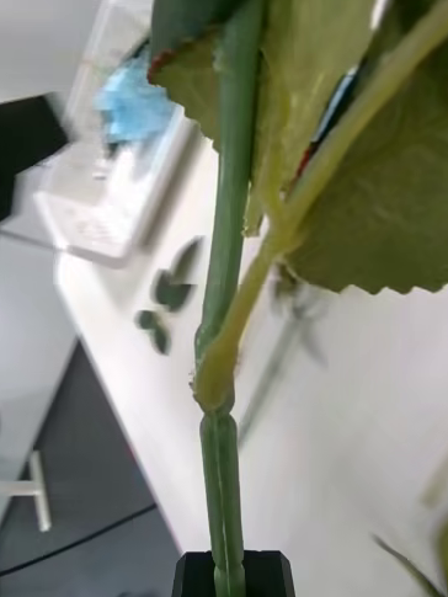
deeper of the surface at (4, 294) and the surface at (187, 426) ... The surface at (4, 294).
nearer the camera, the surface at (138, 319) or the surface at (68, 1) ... The surface at (138, 319).
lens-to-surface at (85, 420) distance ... 2.68 m.
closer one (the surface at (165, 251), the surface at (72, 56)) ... The surface at (165, 251).
